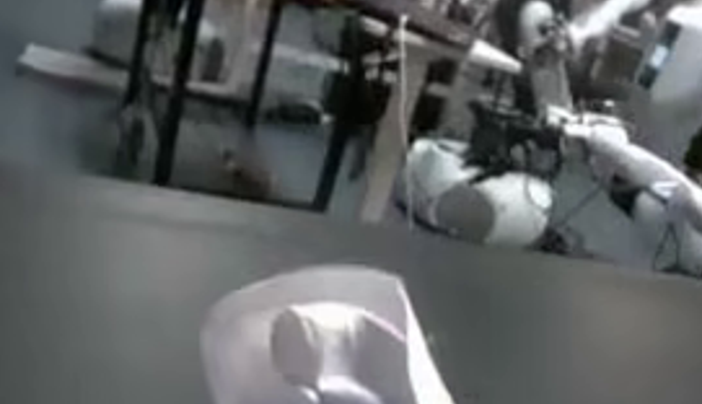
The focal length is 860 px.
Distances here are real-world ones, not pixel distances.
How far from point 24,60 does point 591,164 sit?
2612 mm

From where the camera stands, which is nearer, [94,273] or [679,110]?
[94,273]

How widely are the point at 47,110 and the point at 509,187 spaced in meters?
1.651

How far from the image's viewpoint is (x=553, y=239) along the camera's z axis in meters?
3.190

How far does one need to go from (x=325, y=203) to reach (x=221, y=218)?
6.699 ft

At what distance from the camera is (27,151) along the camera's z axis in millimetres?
2719

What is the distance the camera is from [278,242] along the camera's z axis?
0.588m

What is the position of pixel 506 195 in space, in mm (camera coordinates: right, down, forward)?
(542, -20, 2945)

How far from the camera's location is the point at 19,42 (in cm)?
378.5

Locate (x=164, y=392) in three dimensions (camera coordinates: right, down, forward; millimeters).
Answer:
(-87, 89, 400)

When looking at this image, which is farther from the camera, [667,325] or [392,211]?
[392,211]

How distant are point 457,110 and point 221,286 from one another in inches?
145.09

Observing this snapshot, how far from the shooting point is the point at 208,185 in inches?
113.60

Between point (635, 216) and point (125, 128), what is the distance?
1.930 metres

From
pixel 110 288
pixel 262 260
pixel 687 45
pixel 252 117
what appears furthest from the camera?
pixel 252 117

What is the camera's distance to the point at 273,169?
3.256 metres

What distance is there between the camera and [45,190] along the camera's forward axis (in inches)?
22.11

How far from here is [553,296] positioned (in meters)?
0.641

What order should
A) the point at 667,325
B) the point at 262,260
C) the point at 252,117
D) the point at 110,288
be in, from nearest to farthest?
the point at 110,288 < the point at 262,260 < the point at 667,325 < the point at 252,117

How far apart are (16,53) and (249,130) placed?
0.991m

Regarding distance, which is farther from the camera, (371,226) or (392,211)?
(392,211)

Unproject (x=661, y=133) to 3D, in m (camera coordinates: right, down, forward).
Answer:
(0.734, -0.161, 1.982)

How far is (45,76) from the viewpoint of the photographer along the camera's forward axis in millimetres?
3454
